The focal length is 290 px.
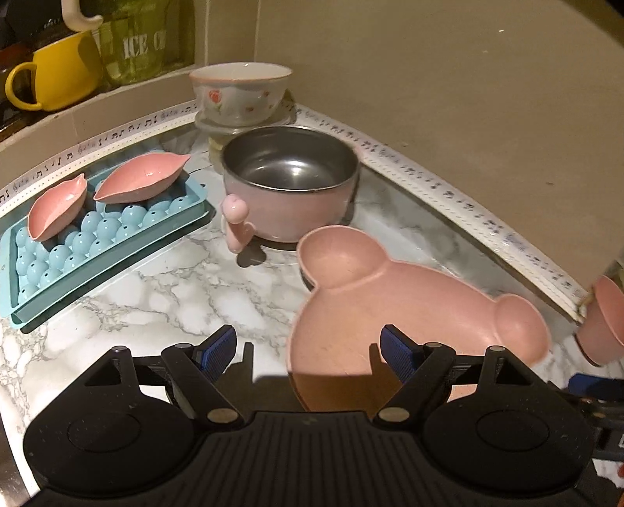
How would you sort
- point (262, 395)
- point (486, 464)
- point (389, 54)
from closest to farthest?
point (486, 464)
point (262, 395)
point (389, 54)

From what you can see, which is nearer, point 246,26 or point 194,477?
point 194,477

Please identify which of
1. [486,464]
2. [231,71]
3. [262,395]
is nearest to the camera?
[486,464]

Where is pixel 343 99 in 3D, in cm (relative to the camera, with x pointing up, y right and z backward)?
(17.7, 3.7, -28.4)

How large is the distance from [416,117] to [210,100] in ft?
0.661

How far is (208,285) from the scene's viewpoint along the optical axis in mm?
227

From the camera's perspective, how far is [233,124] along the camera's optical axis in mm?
269

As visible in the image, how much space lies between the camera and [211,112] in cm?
26.2

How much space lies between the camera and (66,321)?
17.9 centimetres

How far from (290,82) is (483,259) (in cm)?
30.1

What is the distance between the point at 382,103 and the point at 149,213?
246 mm

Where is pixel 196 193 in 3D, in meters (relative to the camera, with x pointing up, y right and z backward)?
(0.064, -0.106, -0.256)

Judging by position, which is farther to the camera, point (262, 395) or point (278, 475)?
point (262, 395)

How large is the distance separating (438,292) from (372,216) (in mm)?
120

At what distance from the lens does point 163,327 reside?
196 millimetres

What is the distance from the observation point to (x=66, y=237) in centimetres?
20.6

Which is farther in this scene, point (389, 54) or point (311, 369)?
point (389, 54)

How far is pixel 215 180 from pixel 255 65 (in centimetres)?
14.9

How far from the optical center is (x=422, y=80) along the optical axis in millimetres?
212

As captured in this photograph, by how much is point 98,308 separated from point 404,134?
0.318 meters

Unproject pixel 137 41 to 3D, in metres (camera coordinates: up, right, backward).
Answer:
(0.244, -0.191, -0.212)

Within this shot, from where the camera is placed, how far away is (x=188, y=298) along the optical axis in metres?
0.217

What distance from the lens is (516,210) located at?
209 millimetres
